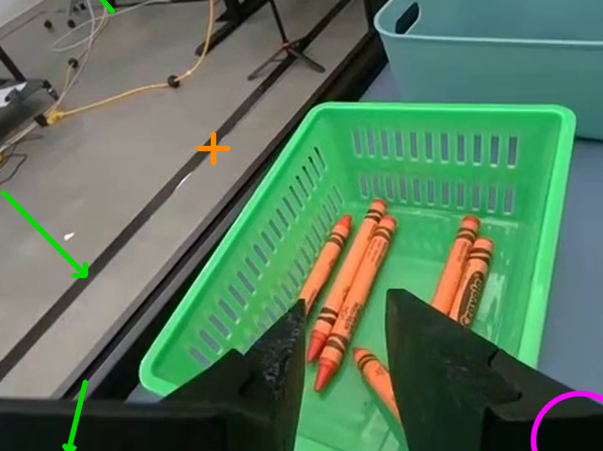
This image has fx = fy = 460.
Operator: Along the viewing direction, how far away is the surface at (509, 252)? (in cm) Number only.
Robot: 21
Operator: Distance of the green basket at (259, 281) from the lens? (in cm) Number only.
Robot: 19
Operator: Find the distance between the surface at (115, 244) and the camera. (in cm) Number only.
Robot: 160
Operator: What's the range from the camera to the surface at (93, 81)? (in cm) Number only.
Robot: 270
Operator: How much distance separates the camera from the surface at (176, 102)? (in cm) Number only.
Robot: 222
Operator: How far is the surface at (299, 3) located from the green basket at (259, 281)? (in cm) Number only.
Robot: 274
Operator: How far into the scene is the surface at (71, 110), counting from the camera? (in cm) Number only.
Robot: 251
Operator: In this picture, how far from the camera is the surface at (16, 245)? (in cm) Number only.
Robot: 176
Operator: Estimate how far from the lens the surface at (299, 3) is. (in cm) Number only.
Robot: 262
